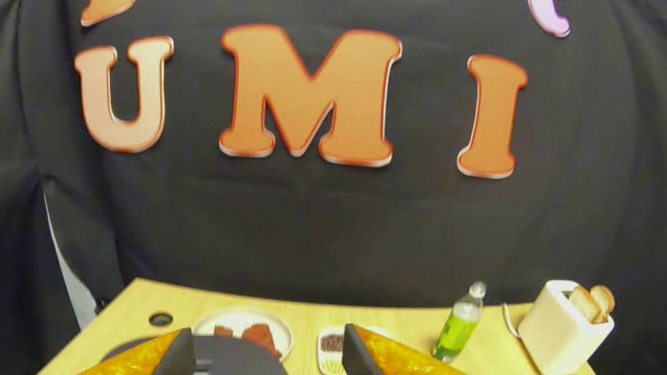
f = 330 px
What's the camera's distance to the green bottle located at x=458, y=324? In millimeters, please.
Around 497 mm.
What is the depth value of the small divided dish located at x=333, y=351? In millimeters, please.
Approximately 562 mm.
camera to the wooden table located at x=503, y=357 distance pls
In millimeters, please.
537 mm or so.
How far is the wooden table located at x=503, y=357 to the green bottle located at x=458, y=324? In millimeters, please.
It's about 216 mm.
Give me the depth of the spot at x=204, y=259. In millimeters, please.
779 mm, roughly.
